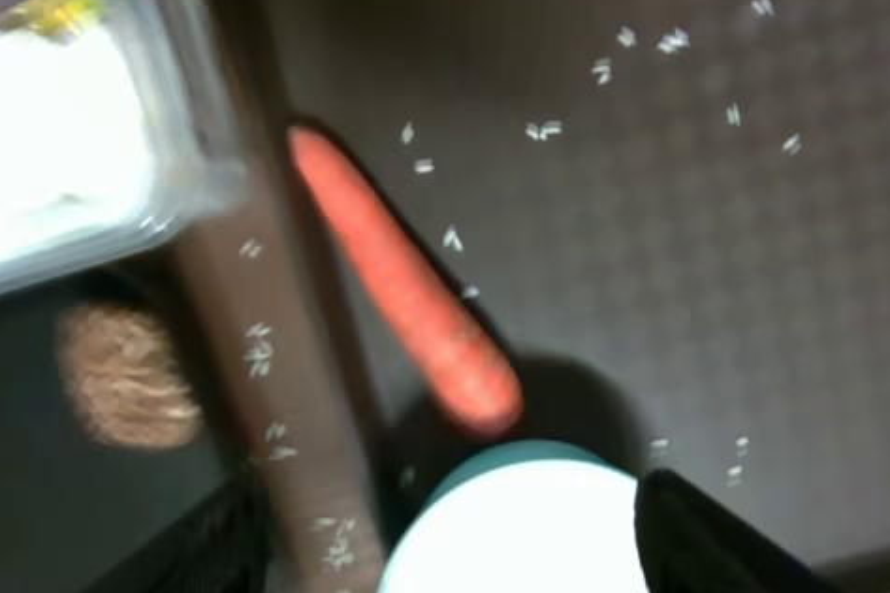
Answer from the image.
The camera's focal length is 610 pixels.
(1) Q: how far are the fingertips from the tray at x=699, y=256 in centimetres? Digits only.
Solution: 18.9
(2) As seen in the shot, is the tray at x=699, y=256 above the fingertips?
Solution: yes
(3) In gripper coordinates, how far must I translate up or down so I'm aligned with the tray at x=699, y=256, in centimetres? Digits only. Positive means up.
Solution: -2.7
